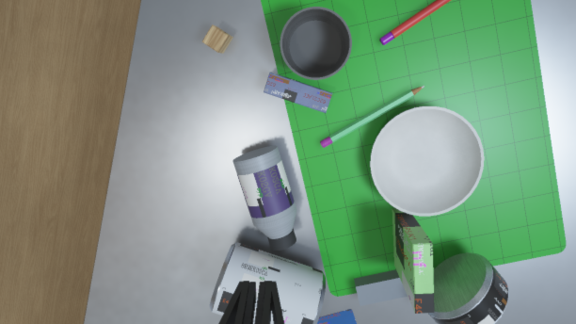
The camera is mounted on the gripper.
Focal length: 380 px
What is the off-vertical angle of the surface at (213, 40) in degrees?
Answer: 90 degrees
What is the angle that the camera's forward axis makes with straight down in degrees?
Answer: 14 degrees
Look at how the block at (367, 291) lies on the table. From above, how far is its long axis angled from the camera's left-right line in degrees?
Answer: 14 degrees
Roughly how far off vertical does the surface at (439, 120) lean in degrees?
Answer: 51 degrees
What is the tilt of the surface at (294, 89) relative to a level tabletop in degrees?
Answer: 0 degrees
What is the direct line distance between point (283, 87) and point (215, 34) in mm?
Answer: 89 mm
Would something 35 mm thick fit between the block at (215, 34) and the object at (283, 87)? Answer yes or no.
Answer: yes
